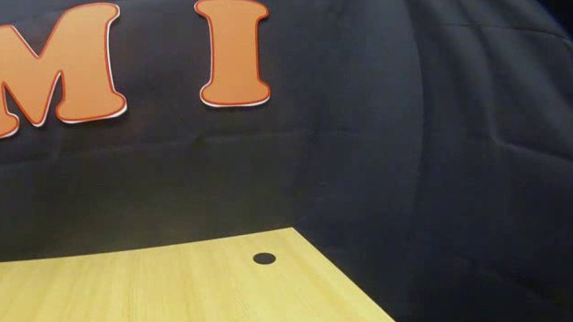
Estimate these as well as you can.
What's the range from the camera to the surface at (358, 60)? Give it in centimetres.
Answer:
around 76 centimetres
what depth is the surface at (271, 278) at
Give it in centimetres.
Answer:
around 54 centimetres
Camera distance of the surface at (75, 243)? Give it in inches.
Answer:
around 22 inches
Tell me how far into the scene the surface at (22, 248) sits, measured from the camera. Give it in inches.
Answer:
around 19 inches
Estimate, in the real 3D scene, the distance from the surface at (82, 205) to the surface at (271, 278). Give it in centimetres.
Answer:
around 47 centimetres
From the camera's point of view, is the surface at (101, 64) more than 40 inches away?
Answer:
no
